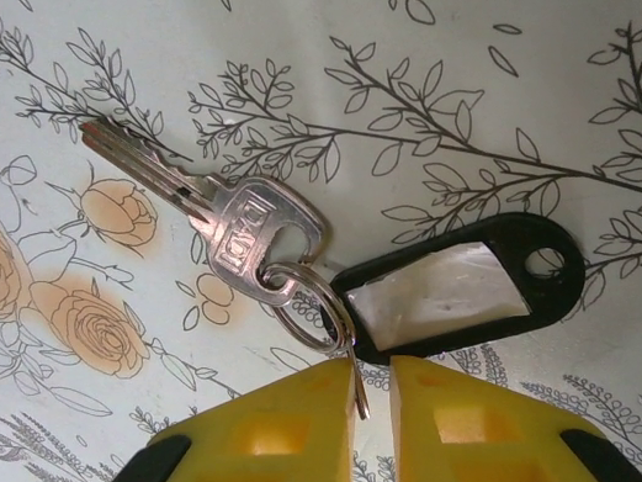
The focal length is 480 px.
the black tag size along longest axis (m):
0.043
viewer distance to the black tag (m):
0.085
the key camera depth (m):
0.094
